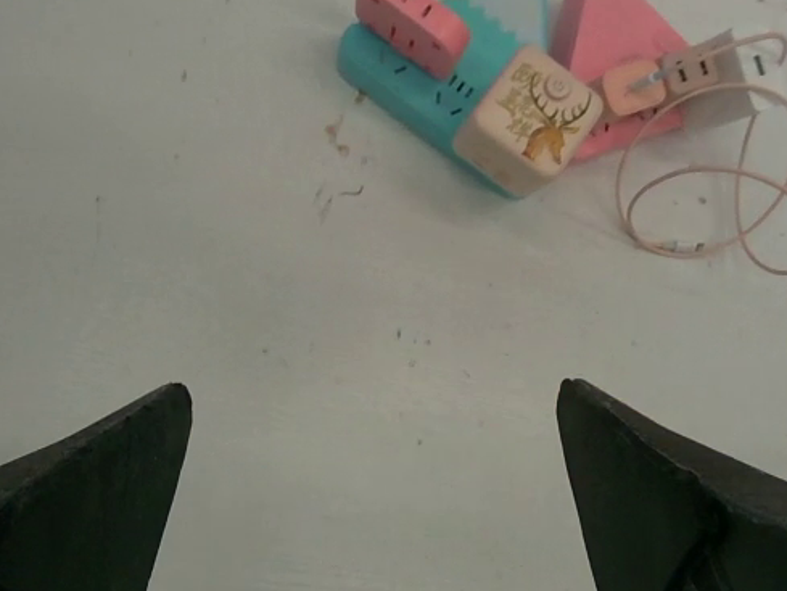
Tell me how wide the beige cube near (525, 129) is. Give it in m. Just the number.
0.054

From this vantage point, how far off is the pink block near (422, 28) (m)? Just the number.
0.322

